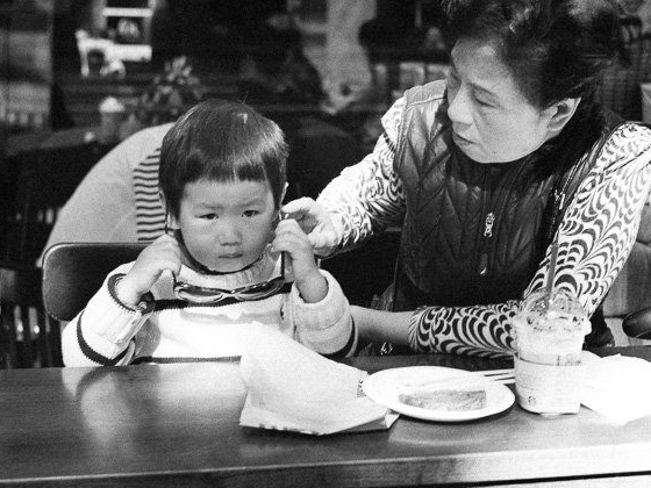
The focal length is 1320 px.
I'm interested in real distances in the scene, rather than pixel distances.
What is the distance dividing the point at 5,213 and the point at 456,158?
303 cm

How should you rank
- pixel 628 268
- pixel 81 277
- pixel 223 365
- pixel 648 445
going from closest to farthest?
pixel 648 445 → pixel 223 365 → pixel 81 277 → pixel 628 268

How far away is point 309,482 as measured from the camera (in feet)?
5.37

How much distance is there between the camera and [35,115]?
661cm

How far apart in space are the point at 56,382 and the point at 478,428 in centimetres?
64

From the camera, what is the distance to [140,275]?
2110 mm

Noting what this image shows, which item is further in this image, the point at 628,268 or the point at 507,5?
the point at 628,268

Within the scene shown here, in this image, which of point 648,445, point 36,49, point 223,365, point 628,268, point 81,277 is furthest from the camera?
point 36,49

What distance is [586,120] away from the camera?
2372 millimetres

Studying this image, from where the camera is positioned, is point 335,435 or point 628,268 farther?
point 628,268

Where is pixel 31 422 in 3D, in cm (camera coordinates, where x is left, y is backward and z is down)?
(39, -178, 24)

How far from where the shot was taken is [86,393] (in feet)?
6.30

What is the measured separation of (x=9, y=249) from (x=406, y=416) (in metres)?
3.17

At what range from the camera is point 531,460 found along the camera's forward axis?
5.56ft

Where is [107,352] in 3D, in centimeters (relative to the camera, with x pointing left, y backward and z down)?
(36, -221, 18)

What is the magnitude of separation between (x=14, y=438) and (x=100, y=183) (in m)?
1.81

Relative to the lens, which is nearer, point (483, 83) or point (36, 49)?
point (483, 83)

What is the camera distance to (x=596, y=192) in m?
2.26

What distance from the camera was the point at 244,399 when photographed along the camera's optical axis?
1898 mm

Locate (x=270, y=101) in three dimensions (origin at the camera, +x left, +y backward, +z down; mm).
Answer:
(245, -5857, -635)

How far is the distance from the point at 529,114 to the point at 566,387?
59 centimetres

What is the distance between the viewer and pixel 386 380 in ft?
6.33

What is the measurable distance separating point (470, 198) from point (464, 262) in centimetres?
13
